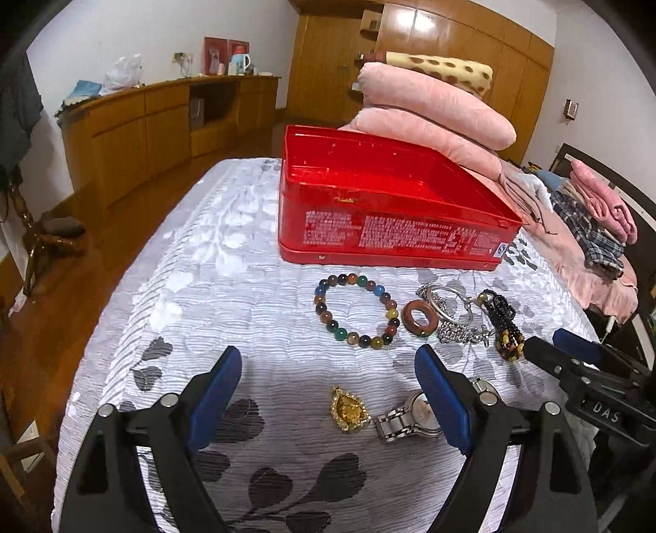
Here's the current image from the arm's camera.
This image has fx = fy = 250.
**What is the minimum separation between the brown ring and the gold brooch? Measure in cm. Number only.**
6.5

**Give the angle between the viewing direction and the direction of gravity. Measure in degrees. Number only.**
49

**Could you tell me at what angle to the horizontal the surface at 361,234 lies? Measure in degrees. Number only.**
89

